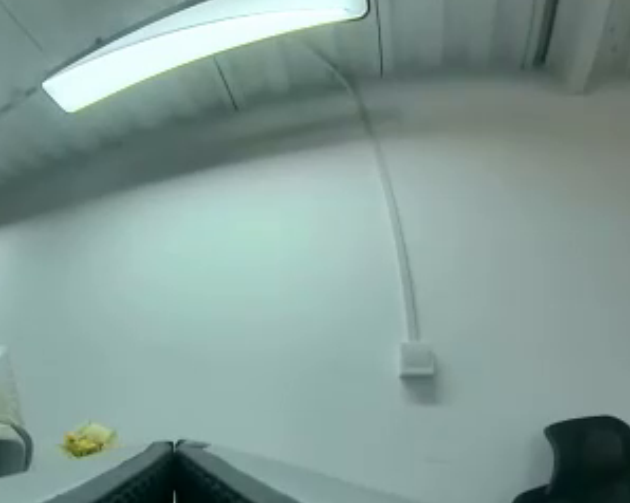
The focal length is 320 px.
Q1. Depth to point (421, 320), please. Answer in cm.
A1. 96.4 cm

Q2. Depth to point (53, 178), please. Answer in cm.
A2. 152.9 cm

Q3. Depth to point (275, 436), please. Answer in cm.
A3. 81.8 cm

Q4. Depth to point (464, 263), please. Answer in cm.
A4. 104.2 cm

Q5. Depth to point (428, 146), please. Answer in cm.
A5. 129.4 cm

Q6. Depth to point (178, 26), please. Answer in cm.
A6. 82.4 cm

